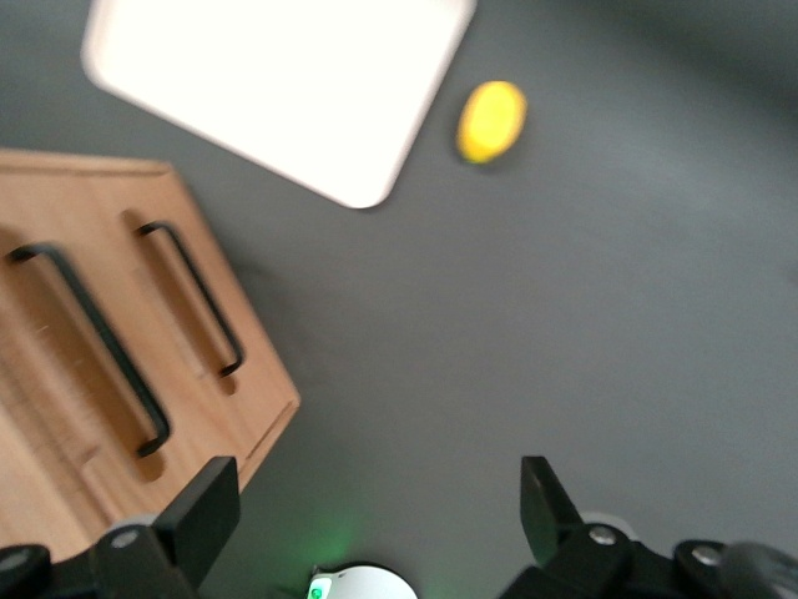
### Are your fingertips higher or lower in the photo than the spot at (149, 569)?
higher

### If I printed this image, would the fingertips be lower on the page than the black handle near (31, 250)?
yes

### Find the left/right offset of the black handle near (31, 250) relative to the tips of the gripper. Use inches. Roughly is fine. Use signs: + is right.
-10

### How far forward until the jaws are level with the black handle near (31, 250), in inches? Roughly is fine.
8

